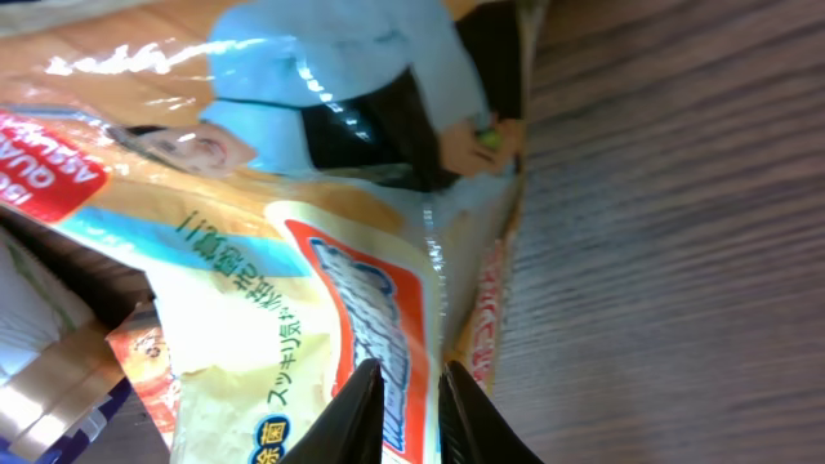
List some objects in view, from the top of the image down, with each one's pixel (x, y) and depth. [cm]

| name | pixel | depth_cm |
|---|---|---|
| plastic food bag | [138, 344] | 15.2 |
| plastic food bag | [61, 383] | 16.3 |

